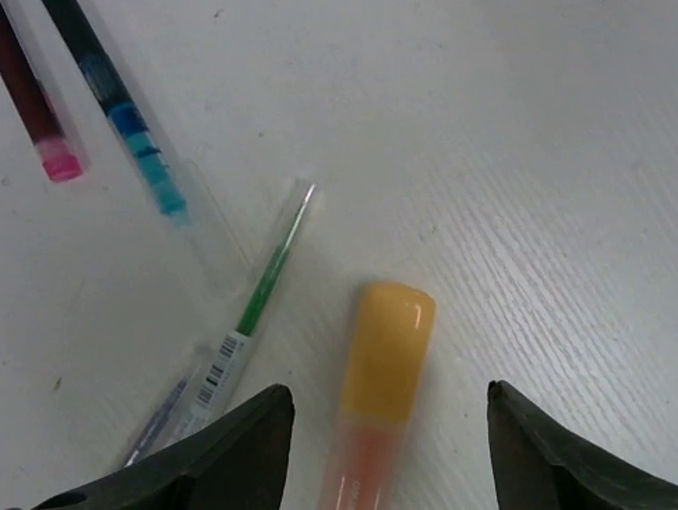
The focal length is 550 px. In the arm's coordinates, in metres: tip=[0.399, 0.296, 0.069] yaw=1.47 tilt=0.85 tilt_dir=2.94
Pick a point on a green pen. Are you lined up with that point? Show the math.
Green pen: at (221, 379)
Spot straight below the gripper: (383, 383)
Offset right in the image ≈ -0.052 m
Offset up in the image ≈ 0.001 m
Image right, in the arm's axes = (cos(yaw), sin(yaw)) = (cos(1.47), sin(1.47)) = (0.101, 0.995)
Image up, in the arm's axes = (-sin(yaw), cos(yaw)) = (-0.995, 0.101)
Move = offset right * image right + offset up * image up = -0.052 * (0.101, 0.995) + 0.001 * (-0.995, 0.101) = (-0.006, -0.052) m
Target = tip + move = (0.399, 0.296) + (-0.006, -0.052) = (0.393, 0.244) m
Distance to move = sqrt((-0.006)^2 + (-0.052)^2) = 0.052 m
Lined up (within 0.02 m)? 0.052 >= 0.02, so no
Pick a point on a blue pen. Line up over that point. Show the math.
Blue pen: at (66, 13)
Spot straight below the gripper: (383, 383)
Offset right in the image ≈ -0.095 m
Offset up in the image ≈ 0.114 m
Image right, in the arm's axes = (cos(yaw), sin(yaw)) = (cos(1.47), sin(1.47)) = (0.101, 0.995)
Image up, in the arm's axes = (-sin(yaw), cos(yaw)) = (-0.995, 0.101)
Move = offset right * image right + offset up * image up = -0.095 * (0.101, 0.995) + 0.114 * (-0.995, 0.101) = (-0.123, -0.083) m
Target = tip + move = (0.399, 0.296) + (-0.123, -0.083) = (0.276, 0.213) m
Distance to move = sqrt((-0.123)^2 + (-0.083)^2) = 0.148 m
Lined up already (within 0.02 m)? 0.148 >= 0.02, so no
